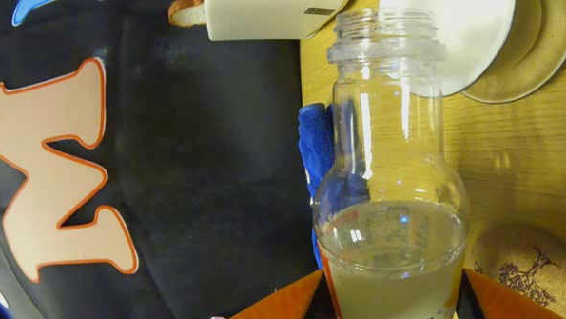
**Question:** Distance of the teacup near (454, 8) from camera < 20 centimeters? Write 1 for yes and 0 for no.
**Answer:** 1

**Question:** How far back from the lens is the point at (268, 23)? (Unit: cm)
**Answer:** 33.1 centimeters

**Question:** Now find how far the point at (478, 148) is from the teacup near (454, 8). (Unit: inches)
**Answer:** 3.6 inches

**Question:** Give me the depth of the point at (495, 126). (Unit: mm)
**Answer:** 131 millimeters

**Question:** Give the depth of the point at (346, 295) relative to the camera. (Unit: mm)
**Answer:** 103 millimeters

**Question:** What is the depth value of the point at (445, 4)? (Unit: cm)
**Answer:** 11.6 centimeters

